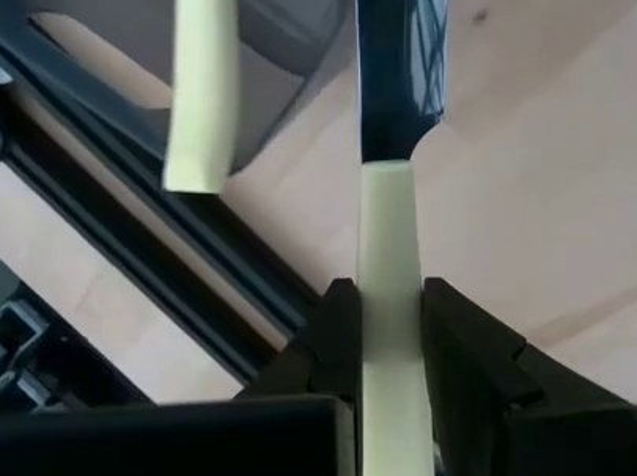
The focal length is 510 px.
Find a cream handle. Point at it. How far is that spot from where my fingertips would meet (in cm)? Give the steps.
Where the fingertips would meet: pixel (390, 298), depth ≈ 11.0 cm
Cream handle: pixel (205, 62), depth ≈ 13.4 cm
Forward = object depth - fingertip depth = 13.4 - 11.0 = 2.4 cm
Right of the fingertips ≈ -4.7 cm
Down from the fingertips ≈ -5.8 cm
Straight-line distance = sqrt(forward^2 + right^2 + down^2) = sqrt(2.4^2 + (-4.7)^2 + (-5.8)^2) = 7.8 cm
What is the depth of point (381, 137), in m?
0.094
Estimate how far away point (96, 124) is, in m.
0.245
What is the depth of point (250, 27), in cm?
21.1
